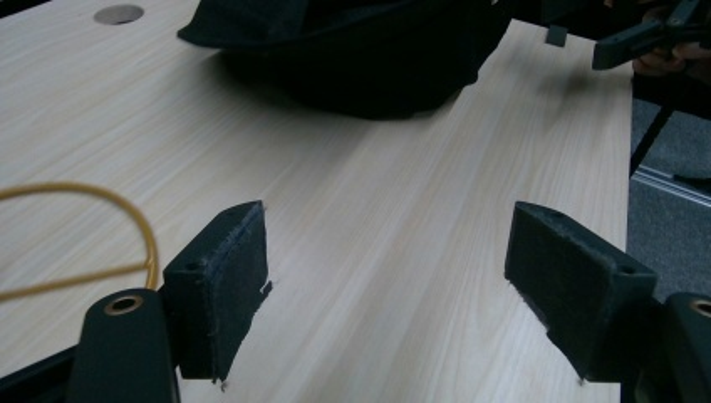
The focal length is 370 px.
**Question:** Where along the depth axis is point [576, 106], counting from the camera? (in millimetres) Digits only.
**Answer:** 337

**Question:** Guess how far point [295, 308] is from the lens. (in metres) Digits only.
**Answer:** 0.199

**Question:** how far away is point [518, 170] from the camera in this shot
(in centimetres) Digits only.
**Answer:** 27.8

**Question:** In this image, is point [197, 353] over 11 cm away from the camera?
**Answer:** No

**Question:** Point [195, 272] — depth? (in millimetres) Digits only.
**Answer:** 66

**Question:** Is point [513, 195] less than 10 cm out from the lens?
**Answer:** No

